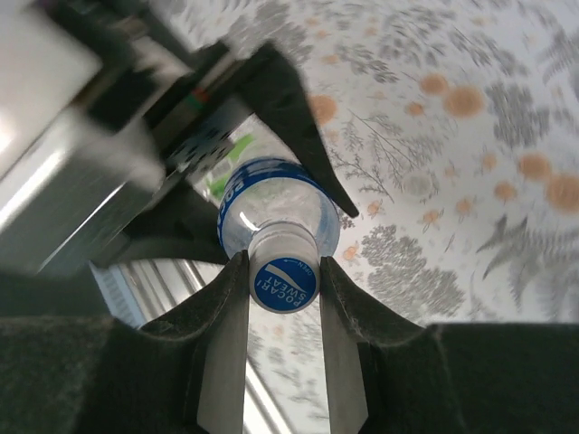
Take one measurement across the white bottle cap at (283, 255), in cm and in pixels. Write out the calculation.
True span ≈ 3.8 cm
Opposite edges: (282, 222), (286, 313)
Span in pixels = √((286 - 282)² + (313 - 222)²) = 91 px
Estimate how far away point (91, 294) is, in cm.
50.0
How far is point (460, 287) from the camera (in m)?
0.361
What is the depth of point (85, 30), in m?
0.067
